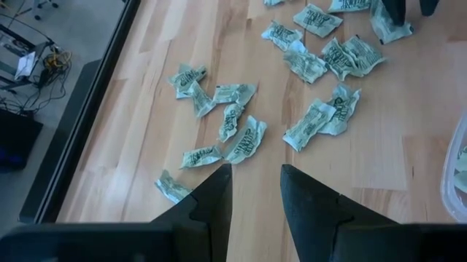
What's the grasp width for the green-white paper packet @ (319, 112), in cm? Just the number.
2.0
